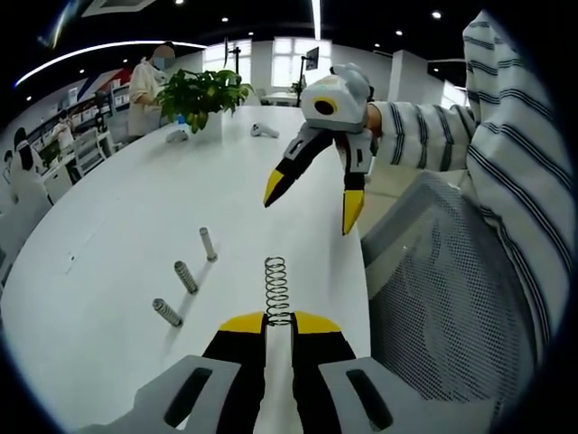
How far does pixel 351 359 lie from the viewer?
0.057m

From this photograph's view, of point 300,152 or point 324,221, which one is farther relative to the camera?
point 324,221

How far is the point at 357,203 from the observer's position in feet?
0.659

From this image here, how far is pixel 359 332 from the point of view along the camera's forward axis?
19.8cm

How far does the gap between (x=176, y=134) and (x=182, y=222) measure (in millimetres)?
649

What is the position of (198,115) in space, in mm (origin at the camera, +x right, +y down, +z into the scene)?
(-314, -401, 564)

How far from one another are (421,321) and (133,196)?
2.136 feet

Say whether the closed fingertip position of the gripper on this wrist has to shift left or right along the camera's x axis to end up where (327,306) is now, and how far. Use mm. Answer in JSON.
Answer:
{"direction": "right", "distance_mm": 52}

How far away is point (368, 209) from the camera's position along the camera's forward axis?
1.807m

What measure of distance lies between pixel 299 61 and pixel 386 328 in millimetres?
5670

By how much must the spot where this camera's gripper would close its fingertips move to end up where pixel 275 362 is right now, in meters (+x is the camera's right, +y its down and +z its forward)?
(-0.013, 0.092, 0.056)

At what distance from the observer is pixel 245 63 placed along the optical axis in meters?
3.687

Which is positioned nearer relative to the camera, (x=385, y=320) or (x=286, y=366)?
(x=286, y=366)

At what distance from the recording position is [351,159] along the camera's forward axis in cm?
20.3

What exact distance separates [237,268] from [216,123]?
65.2cm

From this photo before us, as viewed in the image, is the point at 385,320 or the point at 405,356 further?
the point at 385,320

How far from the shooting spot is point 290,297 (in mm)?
234

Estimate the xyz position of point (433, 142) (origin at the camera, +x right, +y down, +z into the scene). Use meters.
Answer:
(0.227, -0.126, 0.205)

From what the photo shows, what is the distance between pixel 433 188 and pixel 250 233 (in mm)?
296

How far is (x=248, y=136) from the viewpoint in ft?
2.448

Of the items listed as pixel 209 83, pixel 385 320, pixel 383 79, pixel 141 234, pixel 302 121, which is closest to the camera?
pixel 385 320

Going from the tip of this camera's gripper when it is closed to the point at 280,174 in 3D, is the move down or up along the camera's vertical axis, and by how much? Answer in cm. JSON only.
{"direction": "up", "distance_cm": 12.4}

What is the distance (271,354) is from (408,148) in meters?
0.335

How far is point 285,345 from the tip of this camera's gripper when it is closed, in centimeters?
10.6

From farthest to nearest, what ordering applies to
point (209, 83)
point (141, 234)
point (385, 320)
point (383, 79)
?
point (383, 79), point (209, 83), point (141, 234), point (385, 320)

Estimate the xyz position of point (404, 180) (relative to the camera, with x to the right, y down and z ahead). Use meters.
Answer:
(1.810, -0.674, 2.418)

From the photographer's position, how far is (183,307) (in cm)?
20.8
